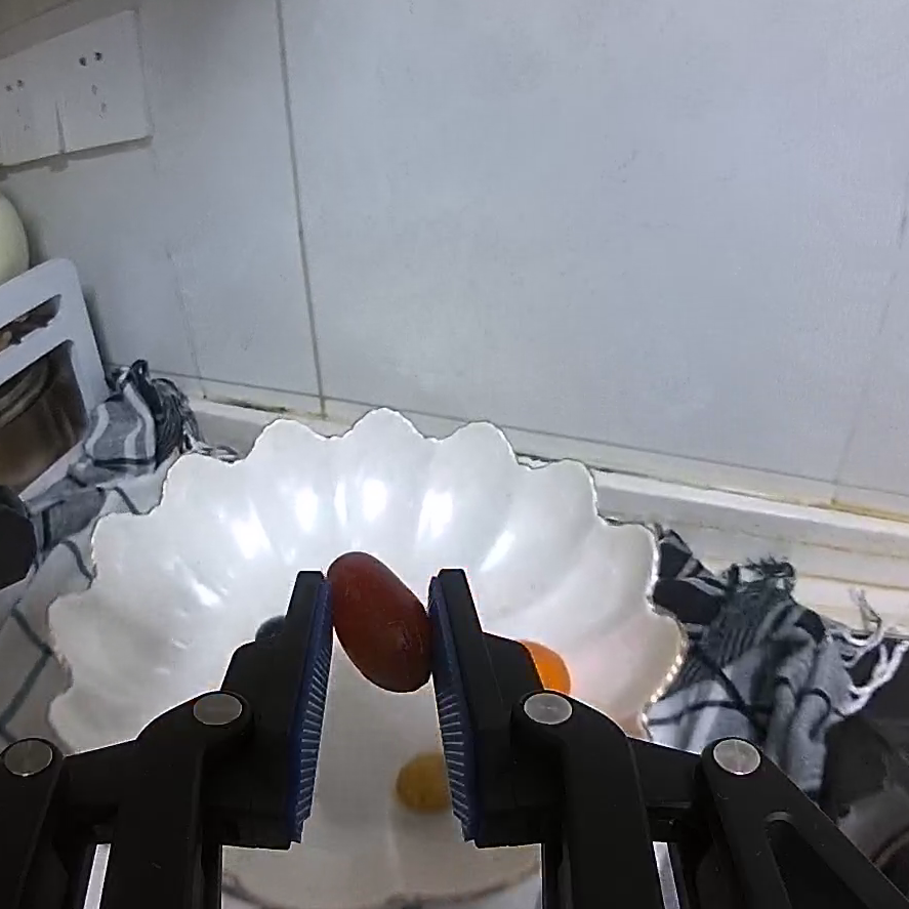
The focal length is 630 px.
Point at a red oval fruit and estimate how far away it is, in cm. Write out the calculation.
Location: (378, 617)
Edges: (334, 561), (424, 684)
Size in pixels = √((424 − 334)² + (684 − 561)²) = 152 px
Physical size ≈ 3.0 cm
Distance = focal length × physical size ÷ size in pixels = 630 × 3.0 ÷ 152 = 12.4 cm
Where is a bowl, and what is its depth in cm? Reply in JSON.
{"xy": [191, 575], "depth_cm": 32.7}
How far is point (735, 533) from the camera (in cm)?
33.2
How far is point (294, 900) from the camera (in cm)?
15.5
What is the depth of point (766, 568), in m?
0.324
